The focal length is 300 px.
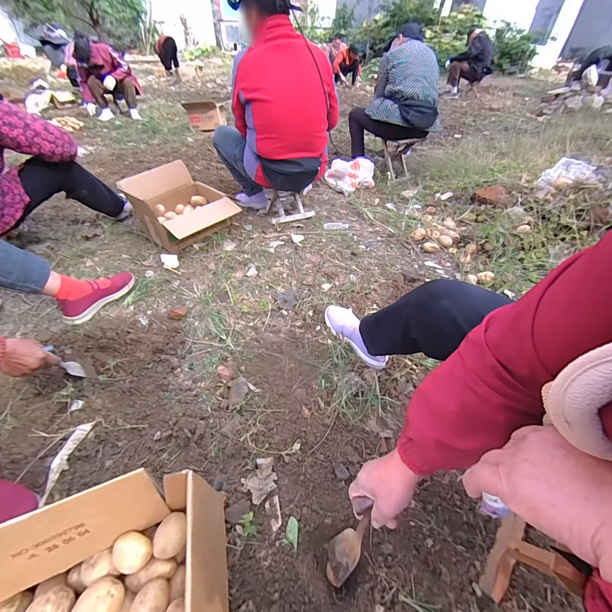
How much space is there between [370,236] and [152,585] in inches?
54.34

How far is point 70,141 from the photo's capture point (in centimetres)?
105.6

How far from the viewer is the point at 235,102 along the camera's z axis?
1.170 meters

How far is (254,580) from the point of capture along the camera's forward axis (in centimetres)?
54.2

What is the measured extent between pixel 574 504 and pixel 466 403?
0.541 ft

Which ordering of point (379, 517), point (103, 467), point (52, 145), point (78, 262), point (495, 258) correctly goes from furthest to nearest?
1. point (495, 258)
2. point (78, 262)
3. point (52, 145)
4. point (103, 467)
5. point (379, 517)

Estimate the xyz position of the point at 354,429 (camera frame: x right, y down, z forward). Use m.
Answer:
(0.123, 0.309, 0.758)

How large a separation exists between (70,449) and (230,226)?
118.4cm

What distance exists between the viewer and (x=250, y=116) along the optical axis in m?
1.149

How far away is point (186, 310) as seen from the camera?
1061 millimetres

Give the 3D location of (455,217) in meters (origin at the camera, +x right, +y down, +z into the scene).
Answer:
(0.832, -0.498, 1.621)

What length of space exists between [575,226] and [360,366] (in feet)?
4.403

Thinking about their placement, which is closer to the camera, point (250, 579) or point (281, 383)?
point (250, 579)

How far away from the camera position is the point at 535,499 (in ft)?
0.703

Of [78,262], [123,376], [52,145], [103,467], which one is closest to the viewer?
[103,467]

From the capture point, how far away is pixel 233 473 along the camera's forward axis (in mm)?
670

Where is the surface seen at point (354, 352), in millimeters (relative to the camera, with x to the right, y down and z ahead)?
(148, 141, 914)

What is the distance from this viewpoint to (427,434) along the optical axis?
0.398m

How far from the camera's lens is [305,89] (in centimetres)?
112.7

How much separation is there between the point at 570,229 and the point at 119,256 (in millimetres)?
2079

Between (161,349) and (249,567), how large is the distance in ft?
1.908

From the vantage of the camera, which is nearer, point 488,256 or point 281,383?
point 281,383

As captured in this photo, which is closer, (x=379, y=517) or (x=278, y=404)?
(x=379, y=517)
